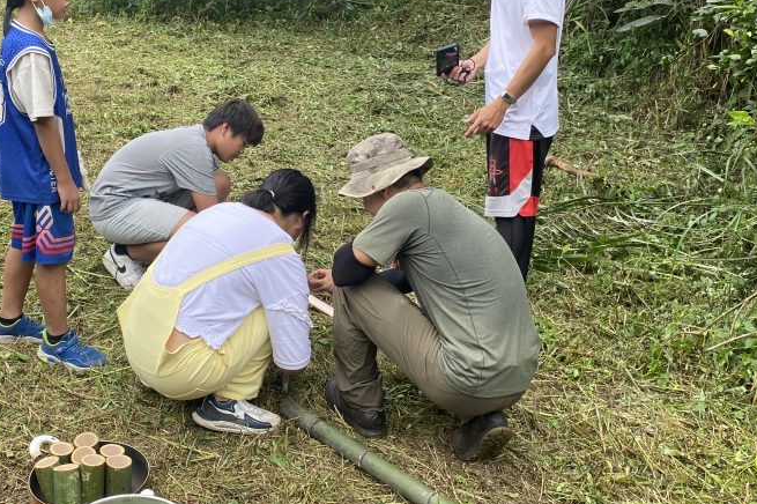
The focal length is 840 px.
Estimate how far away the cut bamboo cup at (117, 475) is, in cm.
223.2
